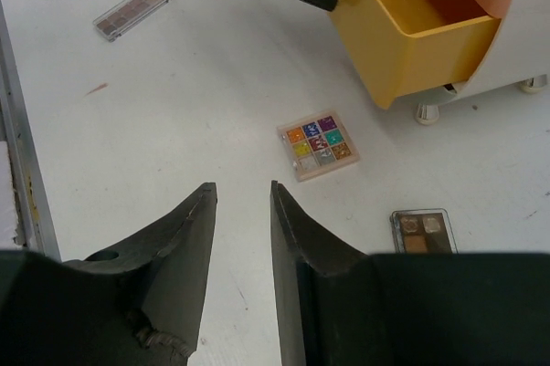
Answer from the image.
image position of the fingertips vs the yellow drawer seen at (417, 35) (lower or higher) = Lower.
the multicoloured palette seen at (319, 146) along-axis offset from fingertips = 7.0 in.
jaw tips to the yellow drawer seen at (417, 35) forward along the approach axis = 5.2 in.
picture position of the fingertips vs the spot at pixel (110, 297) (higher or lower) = Higher.
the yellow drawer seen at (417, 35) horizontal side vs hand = Right.
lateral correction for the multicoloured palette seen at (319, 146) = Right.
